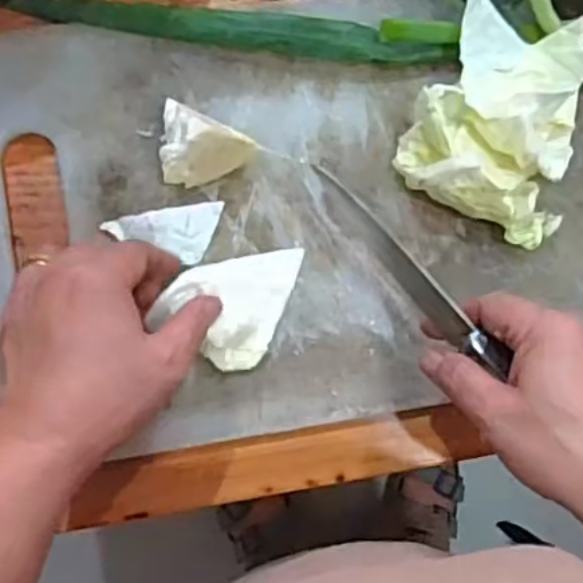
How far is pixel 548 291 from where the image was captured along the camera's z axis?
456 millimetres

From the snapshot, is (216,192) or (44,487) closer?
(44,487)

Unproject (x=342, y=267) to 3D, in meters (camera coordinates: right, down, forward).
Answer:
(0.030, -0.014, 0.458)

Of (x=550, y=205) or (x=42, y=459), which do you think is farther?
(x=550, y=205)

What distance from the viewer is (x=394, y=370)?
0.448m

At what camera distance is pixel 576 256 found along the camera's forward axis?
45.6 centimetres

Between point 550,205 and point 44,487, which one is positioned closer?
point 44,487

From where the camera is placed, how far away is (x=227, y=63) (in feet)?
1.535

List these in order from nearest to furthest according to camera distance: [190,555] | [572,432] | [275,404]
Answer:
[572,432], [275,404], [190,555]

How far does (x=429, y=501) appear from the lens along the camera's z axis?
1080 mm

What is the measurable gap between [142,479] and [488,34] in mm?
317

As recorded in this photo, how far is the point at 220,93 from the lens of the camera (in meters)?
0.468

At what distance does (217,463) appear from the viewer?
0.451 meters

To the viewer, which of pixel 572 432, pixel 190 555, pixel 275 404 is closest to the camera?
pixel 572 432

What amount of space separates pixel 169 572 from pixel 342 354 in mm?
736

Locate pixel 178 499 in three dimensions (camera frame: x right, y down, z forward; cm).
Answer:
(-6.4, 11.9, 45.1)

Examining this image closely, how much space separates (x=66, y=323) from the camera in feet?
1.163

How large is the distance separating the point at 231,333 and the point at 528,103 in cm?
20.2

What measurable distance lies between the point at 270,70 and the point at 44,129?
13.1cm

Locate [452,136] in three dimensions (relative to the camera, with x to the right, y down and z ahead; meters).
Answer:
(0.092, -0.088, 0.444)

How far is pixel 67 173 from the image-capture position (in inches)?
18.19

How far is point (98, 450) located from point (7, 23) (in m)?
0.274

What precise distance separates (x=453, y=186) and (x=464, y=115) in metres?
0.053
